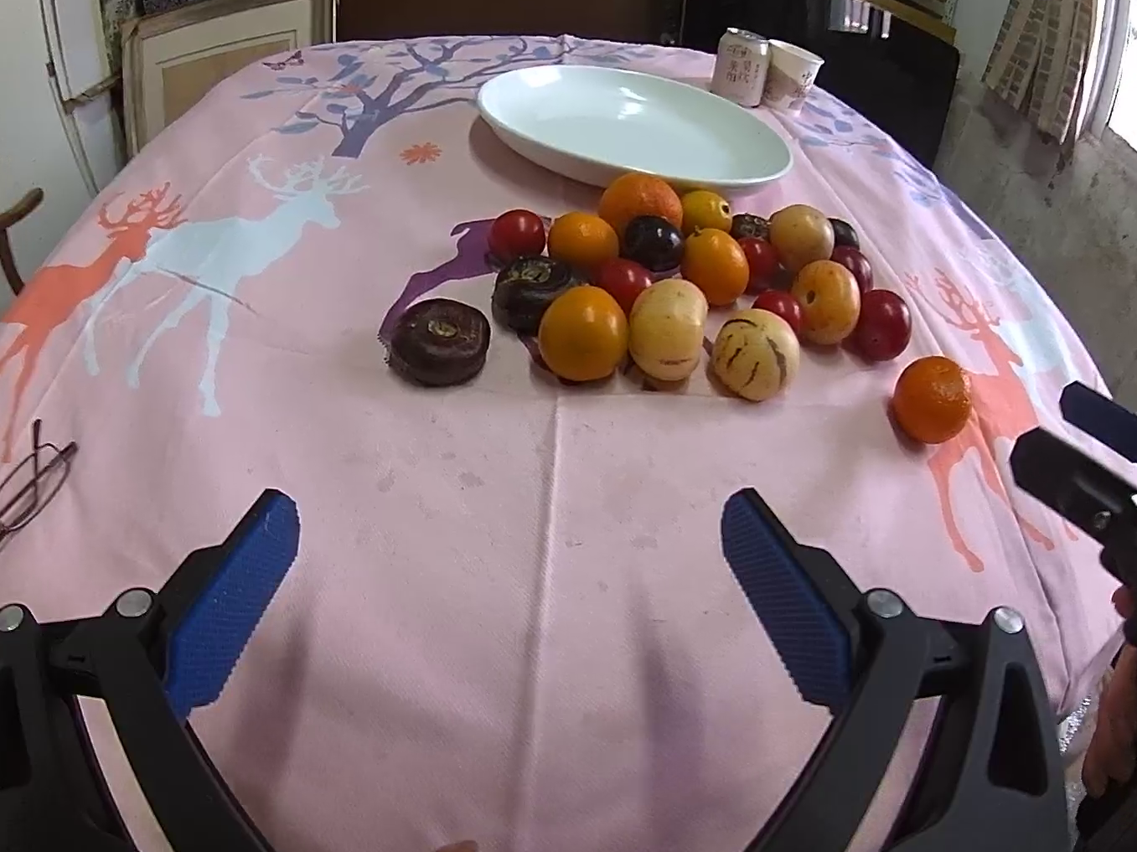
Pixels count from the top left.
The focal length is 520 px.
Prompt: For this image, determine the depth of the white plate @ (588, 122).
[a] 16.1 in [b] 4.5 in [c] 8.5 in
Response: a

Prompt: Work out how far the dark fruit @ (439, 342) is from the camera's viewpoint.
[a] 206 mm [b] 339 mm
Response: a

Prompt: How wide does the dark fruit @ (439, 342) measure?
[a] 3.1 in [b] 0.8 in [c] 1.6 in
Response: c

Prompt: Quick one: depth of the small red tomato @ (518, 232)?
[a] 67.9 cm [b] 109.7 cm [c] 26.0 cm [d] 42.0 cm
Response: c

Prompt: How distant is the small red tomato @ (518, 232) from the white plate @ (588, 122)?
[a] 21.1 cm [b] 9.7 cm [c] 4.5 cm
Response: a

